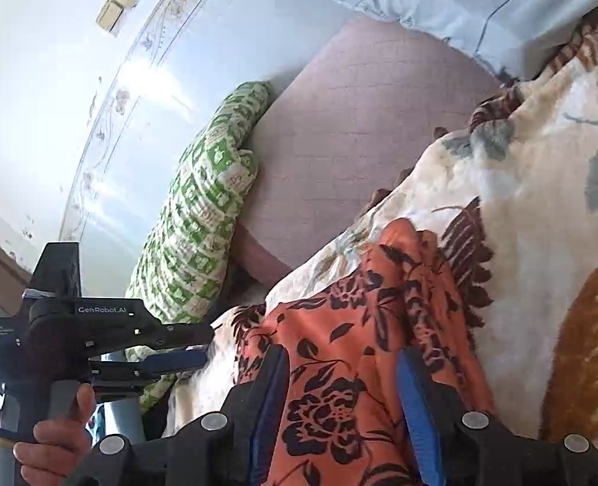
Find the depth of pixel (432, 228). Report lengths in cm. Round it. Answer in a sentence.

In this image, the depth of pixel (432, 228) is roughly 33 cm.

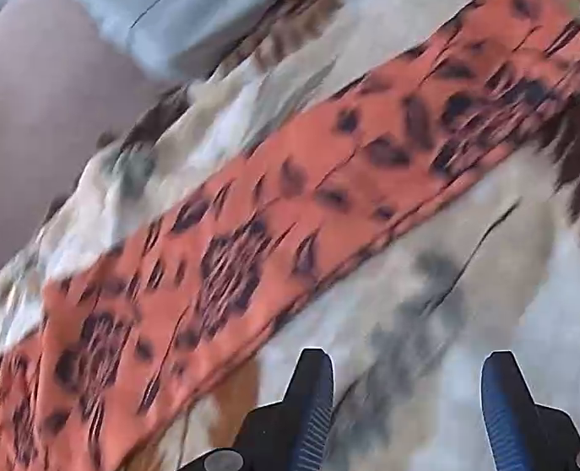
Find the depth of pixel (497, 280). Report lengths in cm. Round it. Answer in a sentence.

In this image, the depth of pixel (497, 280) is roughly 20 cm.

